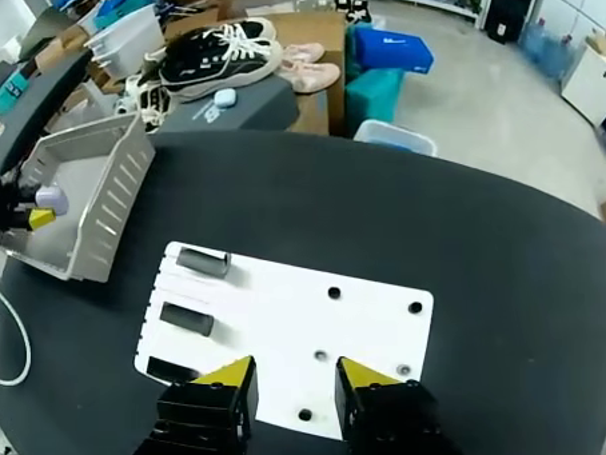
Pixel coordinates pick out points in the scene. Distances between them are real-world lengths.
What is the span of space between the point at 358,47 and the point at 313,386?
126.0 centimetres

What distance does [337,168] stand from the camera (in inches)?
13.14

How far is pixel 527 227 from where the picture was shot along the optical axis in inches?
10.89

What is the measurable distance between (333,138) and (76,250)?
1.132ft

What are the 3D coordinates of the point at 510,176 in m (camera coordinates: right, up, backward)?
(1.067, 0.289, -1.152)

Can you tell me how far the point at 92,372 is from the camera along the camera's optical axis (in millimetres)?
256

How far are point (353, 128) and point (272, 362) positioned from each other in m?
1.129

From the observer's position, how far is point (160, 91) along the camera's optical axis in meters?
0.673

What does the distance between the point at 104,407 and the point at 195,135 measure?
16.08 inches

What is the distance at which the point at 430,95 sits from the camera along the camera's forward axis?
141.4 cm

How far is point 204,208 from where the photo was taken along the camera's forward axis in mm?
332

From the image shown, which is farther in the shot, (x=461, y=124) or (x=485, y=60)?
(x=485, y=60)

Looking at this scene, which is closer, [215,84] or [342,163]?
[342,163]

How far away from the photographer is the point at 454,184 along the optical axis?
0.310 meters

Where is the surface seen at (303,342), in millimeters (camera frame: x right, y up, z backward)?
(1, -107, -249)

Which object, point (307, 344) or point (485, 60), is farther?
point (485, 60)

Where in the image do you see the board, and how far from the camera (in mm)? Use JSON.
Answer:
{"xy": [305, 320], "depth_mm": 257}

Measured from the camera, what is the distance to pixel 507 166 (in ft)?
3.867
